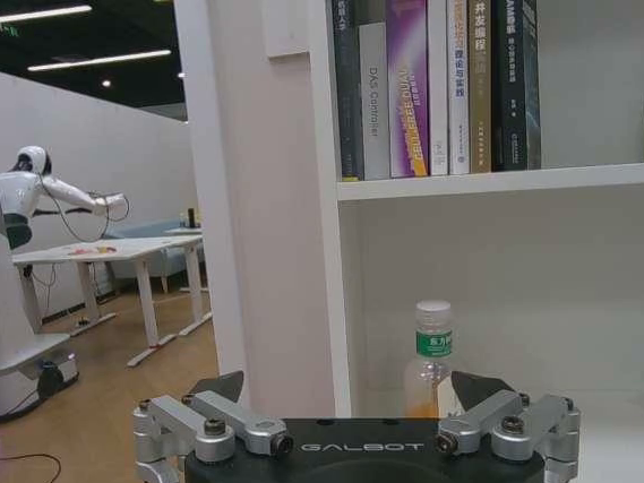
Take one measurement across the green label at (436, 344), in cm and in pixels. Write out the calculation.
True size ≈ 3.7 cm
Edges: (417, 344), (451, 344)
Size in pixels = 451 - 417 = 34 px
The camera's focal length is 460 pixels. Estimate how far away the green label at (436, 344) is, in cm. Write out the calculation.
Distance from the camera = focal length * true size / size in pixels = 460 * 3.7 / 34 = 50.1 cm
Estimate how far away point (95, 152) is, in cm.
430.2
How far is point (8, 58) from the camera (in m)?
5.010
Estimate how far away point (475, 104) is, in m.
0.460
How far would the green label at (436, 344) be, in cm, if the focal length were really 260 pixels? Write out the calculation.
Distance from the camera = focal length * true size / size in pixels = 260 * 3.7 / 34 = 28.3 cm
